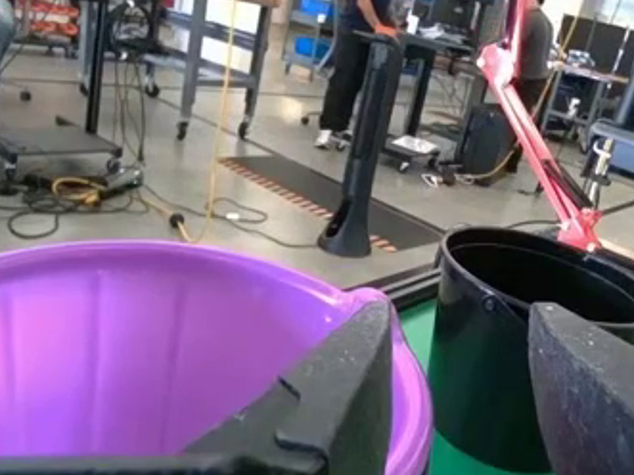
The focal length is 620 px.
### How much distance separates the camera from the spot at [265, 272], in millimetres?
~267 mm

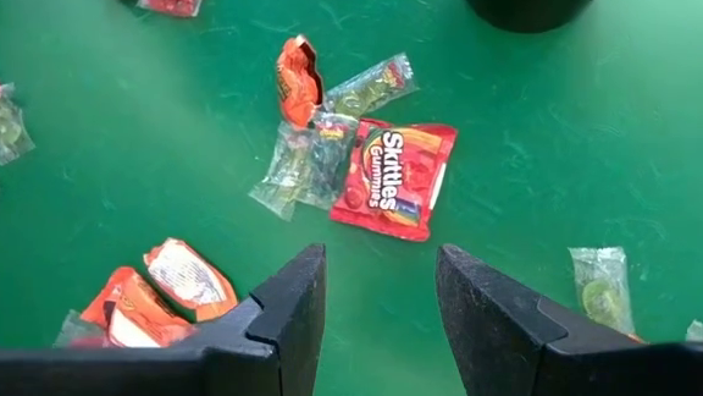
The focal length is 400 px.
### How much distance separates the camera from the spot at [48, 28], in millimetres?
~401 mm

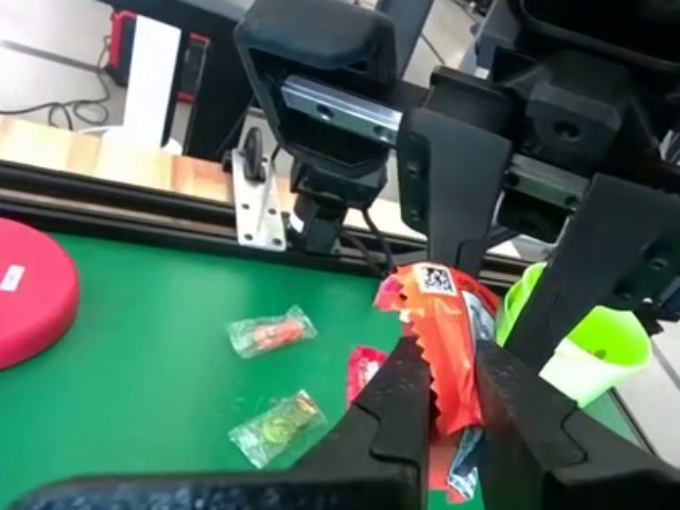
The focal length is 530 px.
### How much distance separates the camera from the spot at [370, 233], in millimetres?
~659 mm

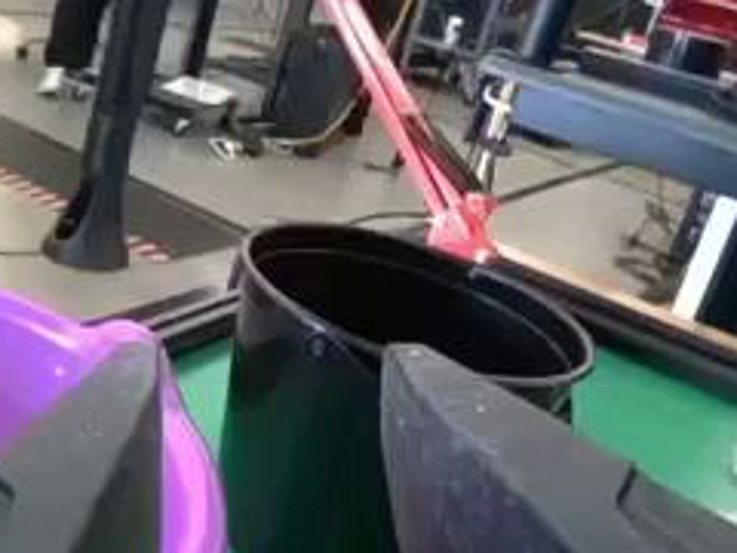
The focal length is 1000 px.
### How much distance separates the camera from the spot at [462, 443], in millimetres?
~86 mm

